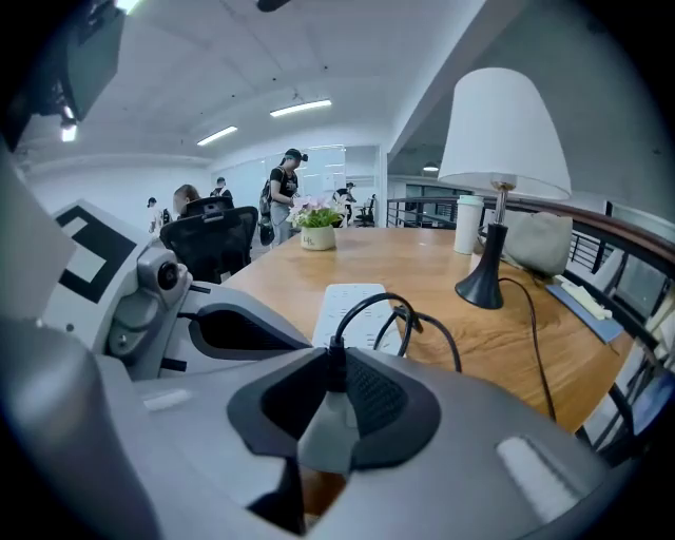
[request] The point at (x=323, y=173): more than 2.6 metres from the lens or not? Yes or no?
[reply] Yes
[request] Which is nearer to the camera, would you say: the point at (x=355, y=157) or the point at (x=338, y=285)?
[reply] The point at (x=338, y=285), by the look of it.
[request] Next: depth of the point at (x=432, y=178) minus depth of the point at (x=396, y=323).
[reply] 4.45 metres.
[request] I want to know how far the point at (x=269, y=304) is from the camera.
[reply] 0.26 metres from the camera.
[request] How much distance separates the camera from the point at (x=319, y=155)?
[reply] It's 3.30 metres away.
